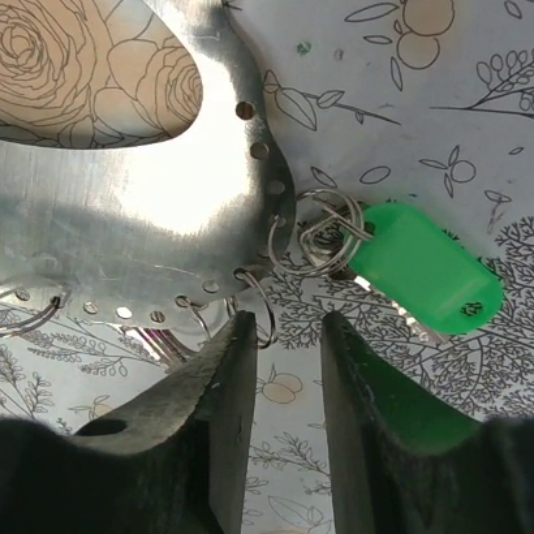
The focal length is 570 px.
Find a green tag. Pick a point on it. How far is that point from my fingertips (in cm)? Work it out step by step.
Where the fingertips would meet: at (287, 323), depth ~ 14.9 cm
Green tag: at (413, 261), depth ~ 13.9 cm
Ahead = object depth - fingertip depth = 13.9 - 14.9 = -1.0 cm
Right of the fingertips ~ 3.1 cm
Down from the fingertips ~ -1.6 cm
Total distance = sqrt(ahead**2 + right**2 + down**2) = sqrt((-1.0)**2 + 3.1**2 + (-1.6)**2) = 3.6 cm
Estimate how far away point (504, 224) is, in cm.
13.7
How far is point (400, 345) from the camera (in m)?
0.164
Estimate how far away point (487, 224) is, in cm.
13.8
